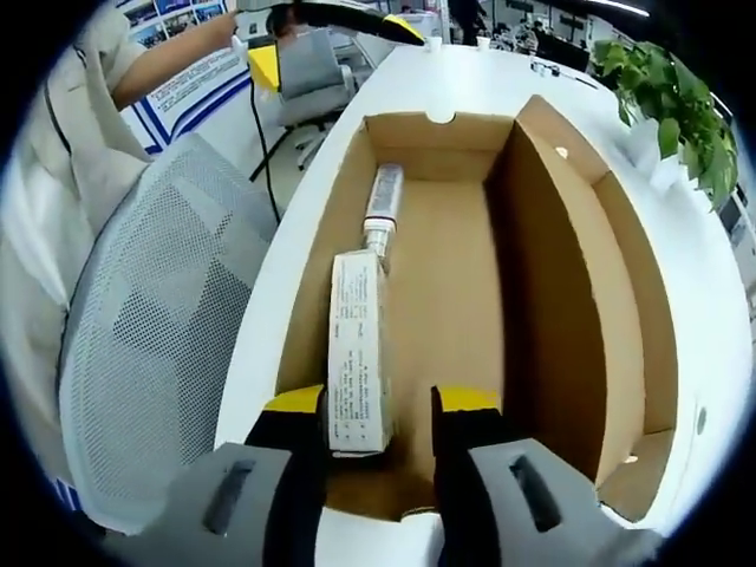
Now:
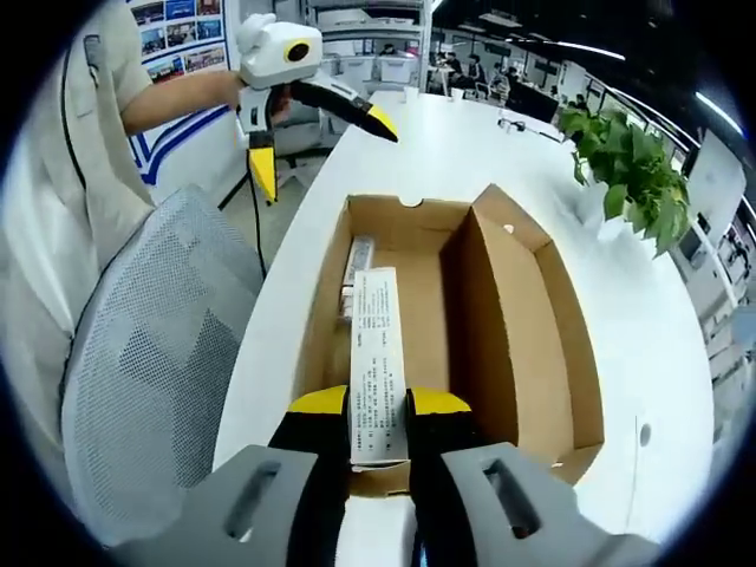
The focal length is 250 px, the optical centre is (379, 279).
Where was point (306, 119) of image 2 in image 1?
[330, 83]
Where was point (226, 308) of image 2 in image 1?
[235, 262]
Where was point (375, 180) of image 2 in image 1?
hidden
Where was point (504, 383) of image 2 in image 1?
[584, 340]
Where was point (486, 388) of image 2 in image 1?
[554, 346]
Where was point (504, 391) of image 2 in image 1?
[583, 353]
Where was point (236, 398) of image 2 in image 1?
[241, 363]
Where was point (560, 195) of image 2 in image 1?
[607, 137]
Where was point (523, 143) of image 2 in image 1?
[560, 87]
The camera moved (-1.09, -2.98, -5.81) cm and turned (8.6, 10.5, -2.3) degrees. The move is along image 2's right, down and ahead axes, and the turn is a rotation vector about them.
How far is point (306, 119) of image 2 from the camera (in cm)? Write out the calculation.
In image 1: (330, 83)
Lens distortion: too large to triangulate
Depth: about 153.3 cm
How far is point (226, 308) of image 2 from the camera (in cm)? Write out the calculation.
In image 1: (235, 262)
Lens distortion: too large to triangulate
Depth: about 27.8 cm
